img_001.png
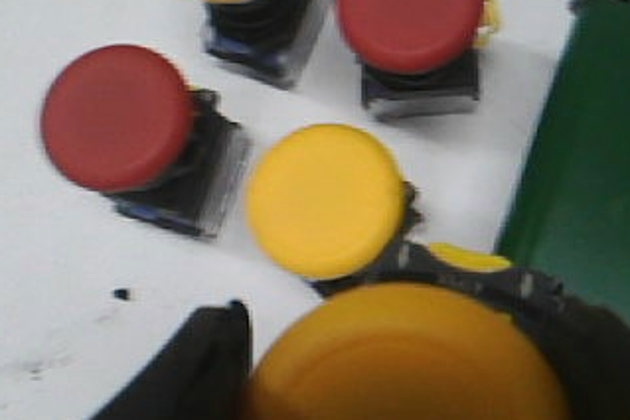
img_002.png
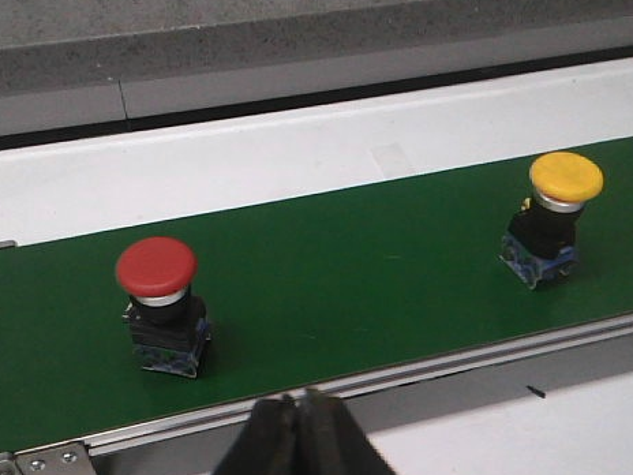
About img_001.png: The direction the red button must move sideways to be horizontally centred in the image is right.
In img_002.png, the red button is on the left.
